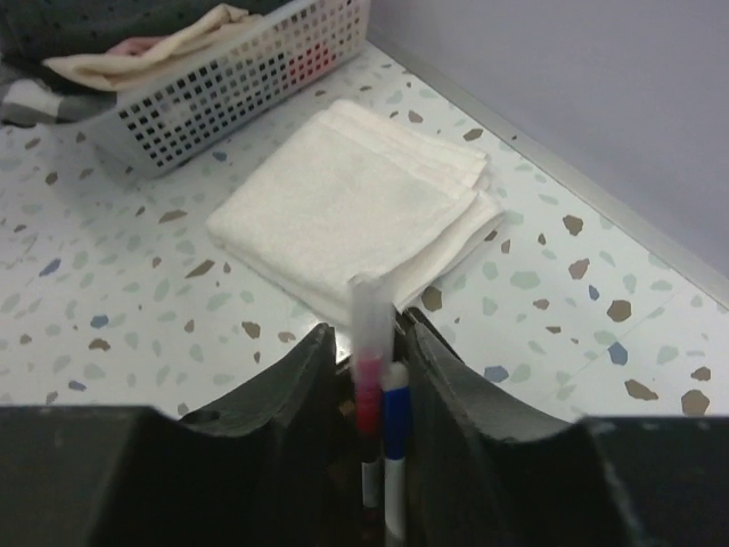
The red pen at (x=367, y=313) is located one centimetre from the end effector's fingertips.
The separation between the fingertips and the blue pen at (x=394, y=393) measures two centimetres.
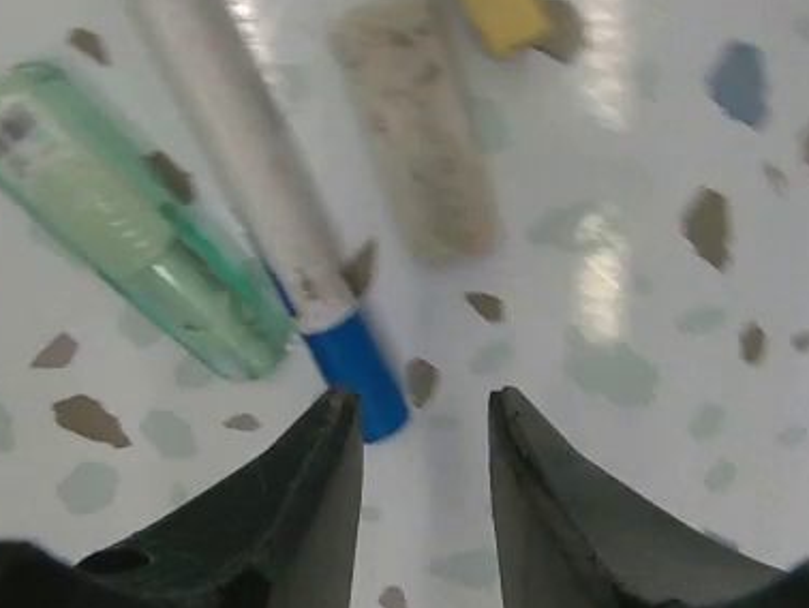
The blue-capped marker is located eight centimetres from the end effector's fingertips.
